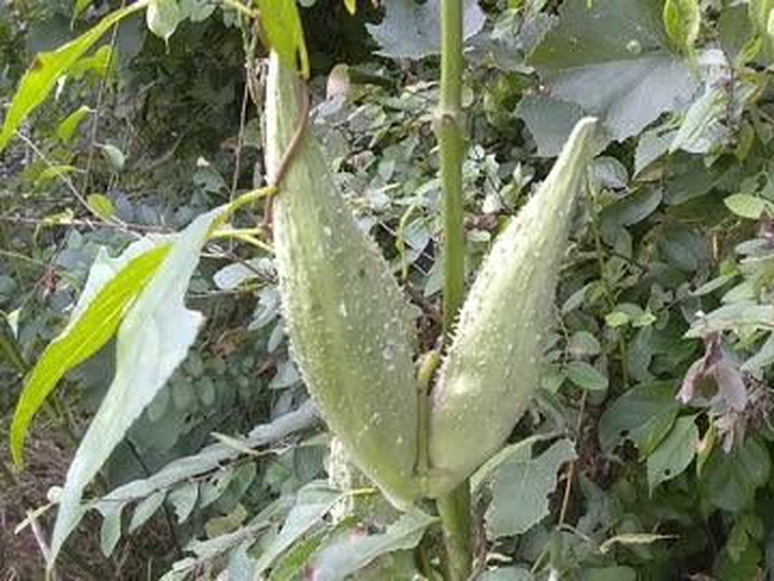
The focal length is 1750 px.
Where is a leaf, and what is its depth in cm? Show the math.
Location: (136, 366)
Endpoints: (50, 564), (222, 207)
Span in pixels = √((222 - 50)² + (564 - 207)²) = 396 px
Actual span ≈ 7.5 cm
Distance = focal length · actual span / span in pixels = 1750 · 7.5 / 396 = 33.1 cm
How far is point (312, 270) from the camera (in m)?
0.389
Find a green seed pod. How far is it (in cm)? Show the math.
Location: (342, 304)
Endpoints: (274, 54), (403, 506)
Span in pixels = √((403 - 274)² + (506 - 54)²) = 470 px
Actual span ≈ 10.6 cm
Distance = focal length · actual span / span in pixels = 1750 · 10.6 / 470 = 39.5 cm
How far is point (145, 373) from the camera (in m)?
0.329
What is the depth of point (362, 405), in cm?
40.0
